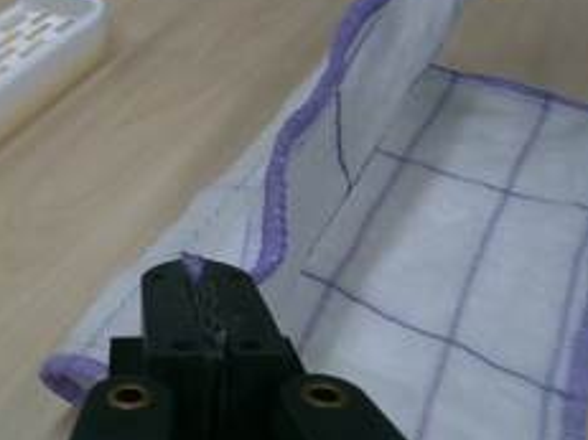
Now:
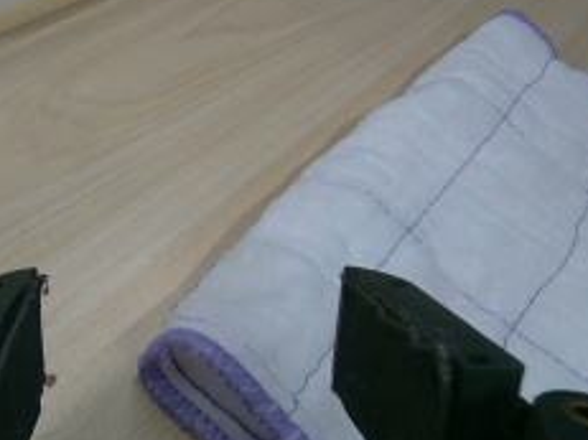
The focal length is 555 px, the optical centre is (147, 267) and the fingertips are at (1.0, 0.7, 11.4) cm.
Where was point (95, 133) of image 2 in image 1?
[56, 235]
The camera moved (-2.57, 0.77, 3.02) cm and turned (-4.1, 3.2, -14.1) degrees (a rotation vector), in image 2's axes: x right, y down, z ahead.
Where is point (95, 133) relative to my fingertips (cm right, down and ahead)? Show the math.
In image 1: (56, 235)
Lens distortion: small
With the camera's turn undone = (56, 235) rotated by (4.1, -3.2, 14.1) degrees = (39, 169)
Shift in x = 39 - 95 = -56 px
Pixels from centre = 39 - 147 = -108 px
Depth = (focal length * move right - pixels from centre * move ahead) / shift = (555 * (-2.57) - (-108) * 3.02) / (-56) = (-1426.35 - (-326.16)) / (-56) = -1100.19 / (-56) = 19.6 cm
Right of the camera = (x - centre x) * depth / focal length = (95 - 147) * 19.6 / 555 = -1.8 cm
Down from the camera = (y - centre y) * depth / focal length = (133 - 267) * 19.6 / 555 = -4.7 cm
From the fingertips = (right, down, depth) - fingertips = (-1.8, -4.7, 19.6) - (1.0, 0.7, 11.4) = (-2.8, -5.4, 8.2) cm
Would the fingertips close on that exact spot? no
